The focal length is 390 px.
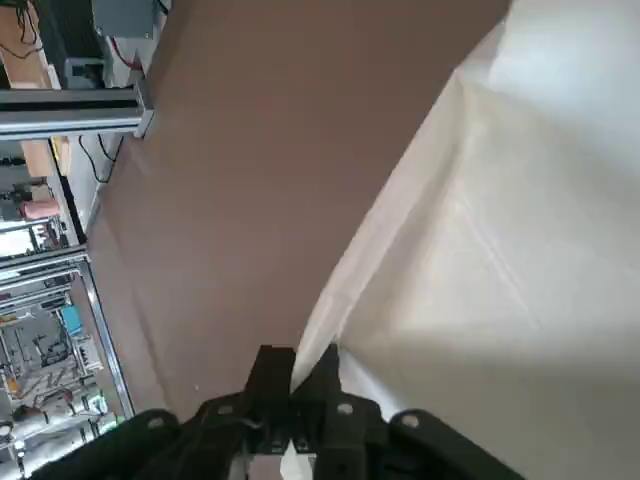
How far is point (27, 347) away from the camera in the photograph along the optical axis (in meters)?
3.86

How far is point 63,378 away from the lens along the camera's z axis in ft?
12.85

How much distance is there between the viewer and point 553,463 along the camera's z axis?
15.4cm

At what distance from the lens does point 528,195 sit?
135 mm

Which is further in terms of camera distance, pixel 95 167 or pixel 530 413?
pixel 95 167

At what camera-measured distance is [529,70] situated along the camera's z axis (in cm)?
12.5

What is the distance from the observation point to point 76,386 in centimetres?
393.9

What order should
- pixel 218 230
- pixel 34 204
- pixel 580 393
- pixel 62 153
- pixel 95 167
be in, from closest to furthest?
pixel 580 393, pixel 218 230, pixel 95 167, pixel 62 153, pixel 34 204

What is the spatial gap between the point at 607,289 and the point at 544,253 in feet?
0.07

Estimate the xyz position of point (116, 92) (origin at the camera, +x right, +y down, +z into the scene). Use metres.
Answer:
(-0.246, -0.180, 0.456)

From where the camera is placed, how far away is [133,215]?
65.4 centimetres

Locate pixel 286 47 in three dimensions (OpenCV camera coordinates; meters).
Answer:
(-0.022, -0.116, 0.226)

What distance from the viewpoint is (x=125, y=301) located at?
945 mm

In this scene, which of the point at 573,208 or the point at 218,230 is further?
the point at 218,230

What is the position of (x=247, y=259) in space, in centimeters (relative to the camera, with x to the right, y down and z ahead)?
(-6.6, 1.3, 33.6)

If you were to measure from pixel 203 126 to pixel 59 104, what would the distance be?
20.3cm

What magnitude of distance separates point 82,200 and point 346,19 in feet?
4.03

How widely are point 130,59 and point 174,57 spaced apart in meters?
0.18

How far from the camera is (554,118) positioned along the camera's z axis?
0.12 metres

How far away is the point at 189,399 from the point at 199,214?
0.40 m

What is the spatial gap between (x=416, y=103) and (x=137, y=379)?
121.7 cm

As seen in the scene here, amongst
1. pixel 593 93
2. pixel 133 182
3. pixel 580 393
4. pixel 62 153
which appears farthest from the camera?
pixel 62 153

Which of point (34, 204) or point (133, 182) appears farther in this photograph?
point (34, 204)
